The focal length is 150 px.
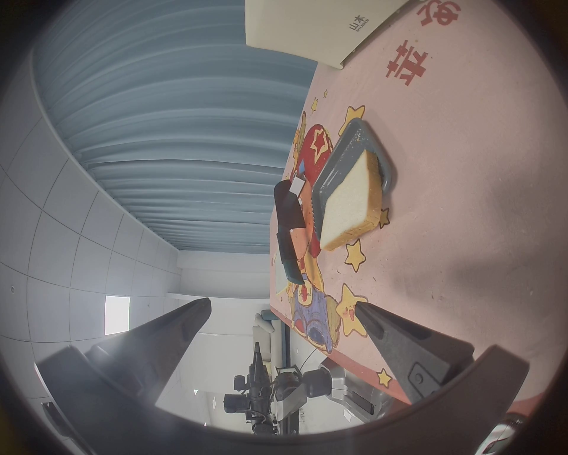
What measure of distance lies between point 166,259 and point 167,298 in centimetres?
93.6

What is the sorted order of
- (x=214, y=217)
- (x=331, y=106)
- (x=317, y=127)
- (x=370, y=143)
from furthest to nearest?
(x=214, y=217) → (x=317, y=127) → (x=331, y=106) → (x=370, y=143)

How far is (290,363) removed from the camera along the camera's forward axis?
104.87 inches

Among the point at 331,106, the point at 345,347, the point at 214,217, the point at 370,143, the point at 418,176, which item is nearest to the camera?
the point at 418,176

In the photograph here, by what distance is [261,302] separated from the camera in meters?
3.313

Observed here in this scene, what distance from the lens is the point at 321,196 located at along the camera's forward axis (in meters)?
0.261

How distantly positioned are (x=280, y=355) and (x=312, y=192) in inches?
143.42

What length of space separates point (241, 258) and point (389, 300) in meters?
4.052

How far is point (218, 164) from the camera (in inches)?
45.73

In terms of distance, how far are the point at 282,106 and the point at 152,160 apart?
1.169 m

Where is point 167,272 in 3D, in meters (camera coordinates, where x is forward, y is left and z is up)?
(2.959, 2.700, -1.049)

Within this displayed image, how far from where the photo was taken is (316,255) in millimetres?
274

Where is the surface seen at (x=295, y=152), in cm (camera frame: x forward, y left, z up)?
(45.8, -3.8, 23.6)

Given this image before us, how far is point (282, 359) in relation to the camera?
2.628 m

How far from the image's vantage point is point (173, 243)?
3.103 m

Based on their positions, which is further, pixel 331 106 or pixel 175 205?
pixel 175 205

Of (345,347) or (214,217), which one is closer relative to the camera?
(345,347)

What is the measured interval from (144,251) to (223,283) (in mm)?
2042

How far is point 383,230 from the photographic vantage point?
0.418 ft

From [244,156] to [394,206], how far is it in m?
1.191

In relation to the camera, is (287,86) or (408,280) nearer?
(408,280)

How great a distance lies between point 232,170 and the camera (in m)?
1.232

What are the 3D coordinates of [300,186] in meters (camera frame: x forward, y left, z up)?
(0.365, -0.041, 0.099)
